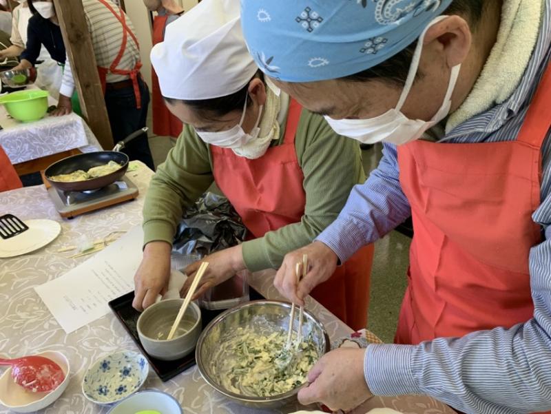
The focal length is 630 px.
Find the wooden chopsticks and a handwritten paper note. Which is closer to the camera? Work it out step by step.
Wooden chopsticks: at (291, 322), depth ≈ 115.2 cm
Handwritten paper note: at (94, 282), depth ≈ 135.6 cm
Comparison: 115.2 < 135.6
Closer: wooden chopsticks
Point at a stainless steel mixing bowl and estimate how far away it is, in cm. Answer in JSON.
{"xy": [245, 319], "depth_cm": 120.0}
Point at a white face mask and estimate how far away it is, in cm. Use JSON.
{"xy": [394, 116], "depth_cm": 91.7}
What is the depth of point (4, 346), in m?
1.187
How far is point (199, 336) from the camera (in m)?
1.142
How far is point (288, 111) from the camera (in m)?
1.326
